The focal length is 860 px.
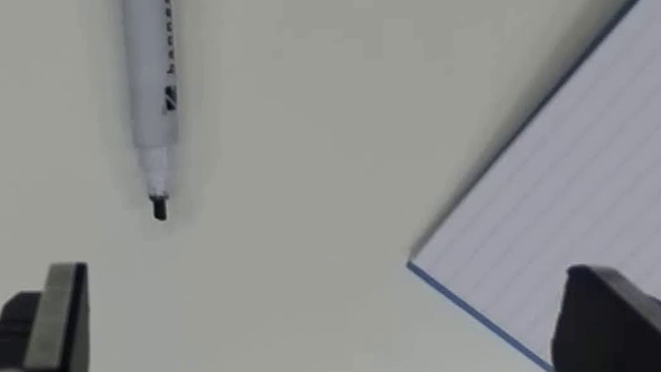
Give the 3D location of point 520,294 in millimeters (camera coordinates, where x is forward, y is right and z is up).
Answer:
(318, 63, -37)

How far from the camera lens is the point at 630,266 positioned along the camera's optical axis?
1.047 feet

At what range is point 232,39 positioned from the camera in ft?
0.97

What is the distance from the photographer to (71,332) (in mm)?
129

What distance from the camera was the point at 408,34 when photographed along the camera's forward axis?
30.2 cm

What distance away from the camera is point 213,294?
311mm

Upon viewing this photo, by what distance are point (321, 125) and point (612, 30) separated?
9.7cm

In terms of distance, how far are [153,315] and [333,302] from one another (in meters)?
0.07

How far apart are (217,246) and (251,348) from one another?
1.57 inches

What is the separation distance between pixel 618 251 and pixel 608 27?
7.5 cm

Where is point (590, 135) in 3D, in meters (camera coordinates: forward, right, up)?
(0.310, 0.083, 0.017)

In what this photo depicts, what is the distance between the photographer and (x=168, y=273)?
0.31 m

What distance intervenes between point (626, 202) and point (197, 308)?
149mm

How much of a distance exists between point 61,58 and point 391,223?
12.9cm

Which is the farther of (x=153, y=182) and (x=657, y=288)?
(x=657, y=288)

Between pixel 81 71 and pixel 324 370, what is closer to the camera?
pixel 81 71

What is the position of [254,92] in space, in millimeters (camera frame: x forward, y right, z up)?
(300, -27, 32)

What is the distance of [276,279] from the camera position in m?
0.31

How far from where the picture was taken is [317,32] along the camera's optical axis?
0.980 ft

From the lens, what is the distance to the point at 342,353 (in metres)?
0.32

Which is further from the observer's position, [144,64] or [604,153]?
[604,153]
